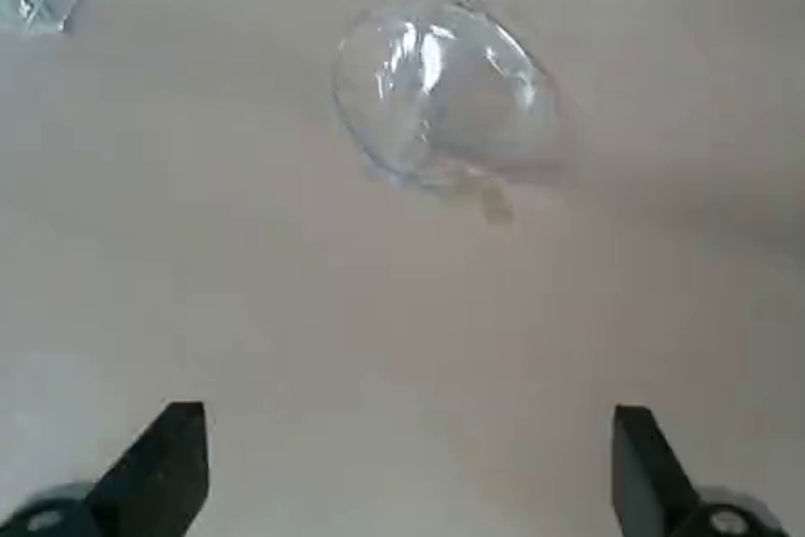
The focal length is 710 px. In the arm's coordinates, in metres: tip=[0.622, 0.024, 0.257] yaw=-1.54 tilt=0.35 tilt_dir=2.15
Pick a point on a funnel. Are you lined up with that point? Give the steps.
Funnel: at (445, 97)
Spot straight below the gripper: (582, 143)
Gap right in the image ≈ -0.080 m
Gap up in the image ≈ 0.022 m
Image right, in the arm's axes = (cos(yaw), sin(yaw)) = (cos(-1.54), sin(-1.54)) = (0.031, -1.000)
Image up, in the arm's axes = (-sin(yaw), cos(yaw)) = (1.000, 0.031)
Move = gap right × image right + gap up × image up = -0.080 × (0.031, -1.000) + 0.022 × (1.000, 0.031) = (0.020, 0.081) m
New position = tip + move = (0.622, 0.024) + (0.020, 0.081) = (0.642, 0.105) m
Distance to move = √(0.020² + 0.081²) = 0.083 m
Lined up (within 0.02 m)? 0.083 ≥ 0.02, so no
